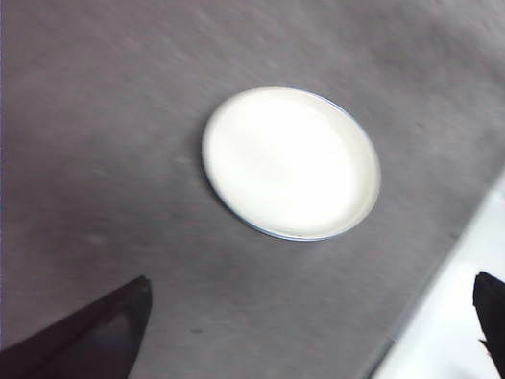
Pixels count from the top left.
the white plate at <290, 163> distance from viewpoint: 523 mm.
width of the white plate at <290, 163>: 208 mm.
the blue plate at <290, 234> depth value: 480 mm.
